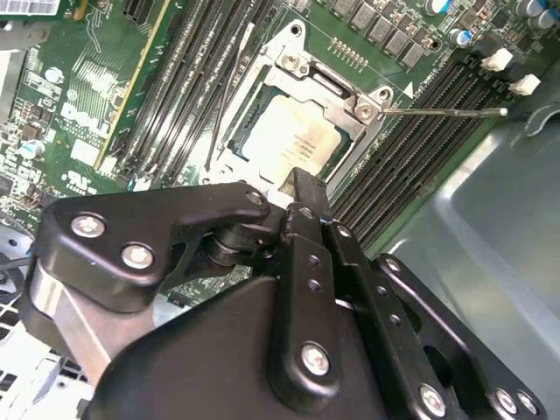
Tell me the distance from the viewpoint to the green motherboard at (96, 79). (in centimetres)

The green motherboard at (96, 79) sits about 17.9 centimetres away.

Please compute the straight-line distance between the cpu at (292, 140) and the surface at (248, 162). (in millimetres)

They're about 28 millimetres apart.

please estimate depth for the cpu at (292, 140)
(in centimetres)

The depth is 18.7 centimetres.

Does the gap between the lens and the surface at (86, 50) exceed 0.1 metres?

yes

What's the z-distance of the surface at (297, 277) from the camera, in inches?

Estimated at 3.2 inches.

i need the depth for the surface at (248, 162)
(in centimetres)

19.5 centimetres, roughly.

